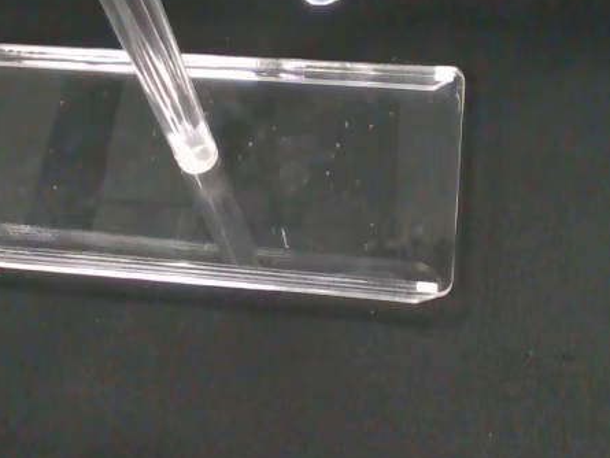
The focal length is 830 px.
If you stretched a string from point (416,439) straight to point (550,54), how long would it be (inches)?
6.3 inches

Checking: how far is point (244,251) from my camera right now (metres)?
0.298 metres

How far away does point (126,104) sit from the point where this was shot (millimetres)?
330 millimetres

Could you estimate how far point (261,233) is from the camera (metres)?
0.301 metres

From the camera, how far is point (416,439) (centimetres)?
26.7 centimetres

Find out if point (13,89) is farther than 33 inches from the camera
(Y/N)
N

